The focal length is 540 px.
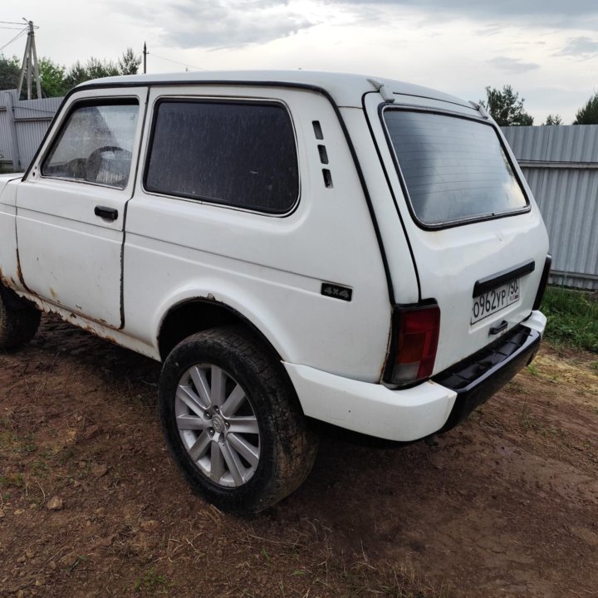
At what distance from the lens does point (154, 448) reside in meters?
3.04

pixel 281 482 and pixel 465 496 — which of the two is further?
pixel 465 496

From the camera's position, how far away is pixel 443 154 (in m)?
2.51

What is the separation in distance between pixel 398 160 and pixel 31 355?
10.8 ft

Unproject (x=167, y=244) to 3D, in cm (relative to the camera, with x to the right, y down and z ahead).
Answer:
(-63, -26, 259)

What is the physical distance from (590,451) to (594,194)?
4.47m

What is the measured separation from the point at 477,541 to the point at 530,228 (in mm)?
1584

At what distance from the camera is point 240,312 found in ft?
7.55

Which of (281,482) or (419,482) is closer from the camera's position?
(281,482)

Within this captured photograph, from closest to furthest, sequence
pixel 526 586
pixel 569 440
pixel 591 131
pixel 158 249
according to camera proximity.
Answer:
1. pixel 526 586
2. pixel 158 249
3. pixel 569 440
4. pixel 591 131

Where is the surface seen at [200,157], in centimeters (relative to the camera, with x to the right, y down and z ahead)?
(-47, -68, 259)

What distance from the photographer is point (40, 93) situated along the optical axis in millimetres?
28469

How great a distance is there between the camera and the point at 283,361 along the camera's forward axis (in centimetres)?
221

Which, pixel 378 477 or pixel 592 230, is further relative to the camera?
pixel 592 230

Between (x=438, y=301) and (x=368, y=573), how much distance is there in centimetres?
117

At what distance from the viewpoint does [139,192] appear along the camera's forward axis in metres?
2.78

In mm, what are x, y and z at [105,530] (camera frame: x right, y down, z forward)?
(-858, 1027, 2410)

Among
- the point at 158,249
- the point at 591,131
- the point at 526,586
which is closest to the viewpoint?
the point at 526,586

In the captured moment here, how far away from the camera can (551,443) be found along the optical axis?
3336 millimetres

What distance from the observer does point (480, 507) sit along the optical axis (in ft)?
8.89

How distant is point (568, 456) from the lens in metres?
3.21

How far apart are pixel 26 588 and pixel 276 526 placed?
103cm

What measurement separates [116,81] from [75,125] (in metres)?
0.50
